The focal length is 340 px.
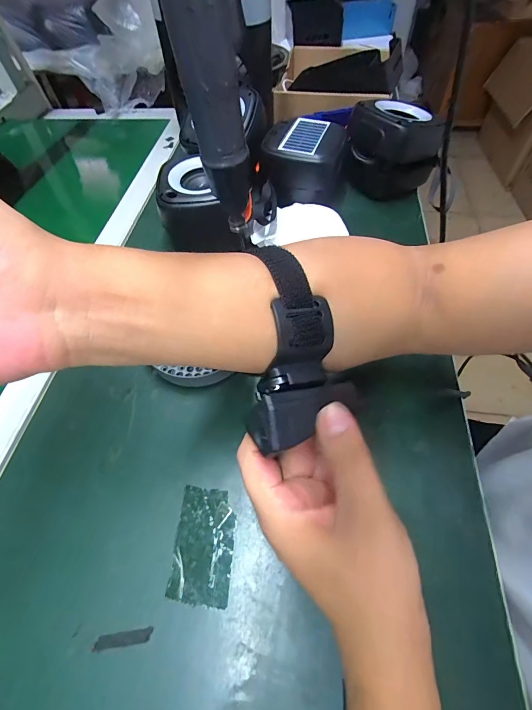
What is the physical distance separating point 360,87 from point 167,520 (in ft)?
2.13

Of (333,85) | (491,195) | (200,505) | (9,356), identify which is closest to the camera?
(9,356)

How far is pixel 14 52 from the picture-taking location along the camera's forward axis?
71.8 cm

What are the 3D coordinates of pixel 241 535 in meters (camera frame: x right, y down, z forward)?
(-0.019, 0.135, 0.281)

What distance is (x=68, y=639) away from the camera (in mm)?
251

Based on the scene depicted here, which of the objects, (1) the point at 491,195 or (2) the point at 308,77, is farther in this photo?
(1) the point at 491,195

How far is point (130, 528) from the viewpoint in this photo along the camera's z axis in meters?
0.29

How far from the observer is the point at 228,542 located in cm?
27.8

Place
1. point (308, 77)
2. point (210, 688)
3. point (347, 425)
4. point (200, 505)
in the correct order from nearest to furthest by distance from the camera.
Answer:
point (347, 425) → point (210, 688) → point (200, 505) → point (308, 77)

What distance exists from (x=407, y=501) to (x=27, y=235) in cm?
31.2

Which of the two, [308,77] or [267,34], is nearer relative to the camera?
[267,34]

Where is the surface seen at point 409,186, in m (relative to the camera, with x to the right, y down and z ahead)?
(0.208, -0.246, 0.478)

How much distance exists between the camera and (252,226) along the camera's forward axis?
1.387 feet

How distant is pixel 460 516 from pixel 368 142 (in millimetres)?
427

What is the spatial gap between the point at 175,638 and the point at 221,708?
46 millimetres

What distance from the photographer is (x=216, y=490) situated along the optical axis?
0.971ft

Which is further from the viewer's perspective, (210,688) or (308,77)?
(308,77)

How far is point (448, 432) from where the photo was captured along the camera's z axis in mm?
307

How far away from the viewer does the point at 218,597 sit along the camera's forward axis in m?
0.26

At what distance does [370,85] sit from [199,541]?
66.0cm

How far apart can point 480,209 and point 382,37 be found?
1054 mm

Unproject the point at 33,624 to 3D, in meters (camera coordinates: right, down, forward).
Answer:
(-0.160, 0.182, 0.256)

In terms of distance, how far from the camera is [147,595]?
262mm
